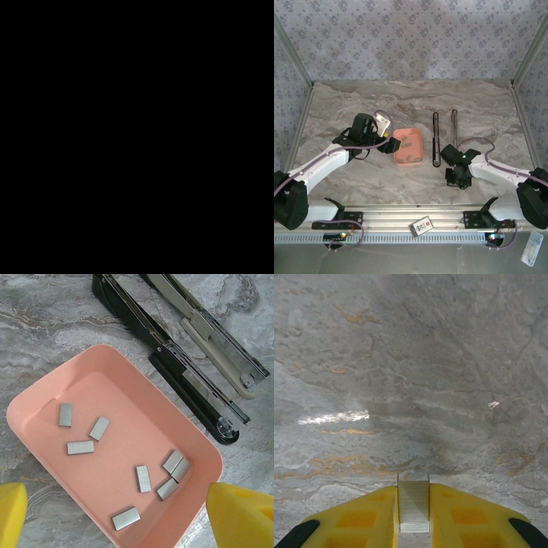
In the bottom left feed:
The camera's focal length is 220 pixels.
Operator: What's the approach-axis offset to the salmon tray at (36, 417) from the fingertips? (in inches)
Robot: 5.4in
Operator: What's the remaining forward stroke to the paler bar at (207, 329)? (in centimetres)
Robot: 26.6cm
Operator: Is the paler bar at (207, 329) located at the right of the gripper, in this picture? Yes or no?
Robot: yes
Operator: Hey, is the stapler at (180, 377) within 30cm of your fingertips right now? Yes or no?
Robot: yes
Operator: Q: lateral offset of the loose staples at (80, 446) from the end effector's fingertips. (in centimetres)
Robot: left by 3.6cm
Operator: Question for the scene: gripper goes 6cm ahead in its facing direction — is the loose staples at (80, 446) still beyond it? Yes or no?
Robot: yes
